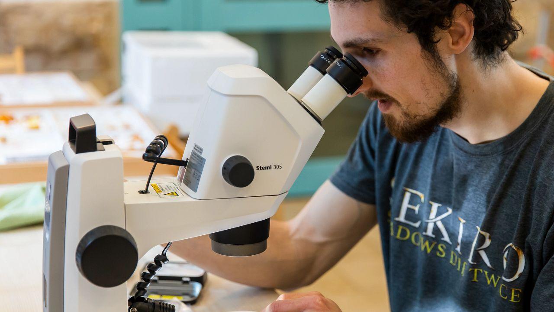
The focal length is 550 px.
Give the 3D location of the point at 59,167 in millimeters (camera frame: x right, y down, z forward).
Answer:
(-268, 15, 683)

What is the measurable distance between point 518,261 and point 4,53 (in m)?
3.39

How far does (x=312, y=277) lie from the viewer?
4.16 feet

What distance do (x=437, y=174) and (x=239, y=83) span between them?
66cm

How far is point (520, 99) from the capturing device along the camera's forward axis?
1081mm

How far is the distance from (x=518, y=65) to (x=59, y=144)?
56.4 inches

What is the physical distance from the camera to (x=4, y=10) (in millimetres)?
3438

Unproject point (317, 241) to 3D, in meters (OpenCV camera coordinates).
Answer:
(0.09, 0.20, 1.28)

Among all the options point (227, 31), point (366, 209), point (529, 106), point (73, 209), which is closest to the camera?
point (73, 209)

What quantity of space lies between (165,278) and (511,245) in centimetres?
66

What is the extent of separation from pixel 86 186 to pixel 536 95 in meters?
0.85

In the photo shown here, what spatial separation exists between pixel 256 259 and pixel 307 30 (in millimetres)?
2714

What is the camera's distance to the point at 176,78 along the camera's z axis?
93.8 inches

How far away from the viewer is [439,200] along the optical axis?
1204mm

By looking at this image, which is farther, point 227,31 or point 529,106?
point 227,31

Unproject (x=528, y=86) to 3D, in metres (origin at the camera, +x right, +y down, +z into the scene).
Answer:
(0.49, -0.14, 1.09)

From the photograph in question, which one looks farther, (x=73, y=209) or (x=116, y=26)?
(x=116, y=26)

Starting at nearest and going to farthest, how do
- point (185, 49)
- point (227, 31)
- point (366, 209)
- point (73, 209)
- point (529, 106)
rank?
point (73, 209)
point (529, 106)
point (366, 209)
point (185, 49)
point (227, 31)

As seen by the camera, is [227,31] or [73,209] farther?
[227,31]

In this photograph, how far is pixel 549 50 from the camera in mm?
3582

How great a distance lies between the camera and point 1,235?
129 centimetres

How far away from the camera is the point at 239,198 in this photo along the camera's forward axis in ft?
2.45

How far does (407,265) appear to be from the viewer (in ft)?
4.24
